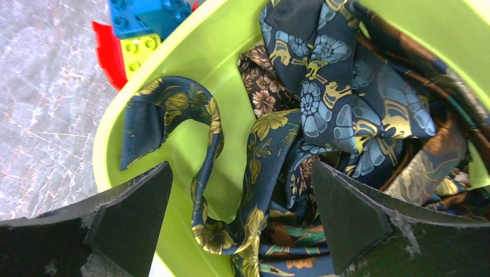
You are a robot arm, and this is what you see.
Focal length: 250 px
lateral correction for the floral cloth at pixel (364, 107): Right
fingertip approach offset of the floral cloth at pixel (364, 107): 0.05 m
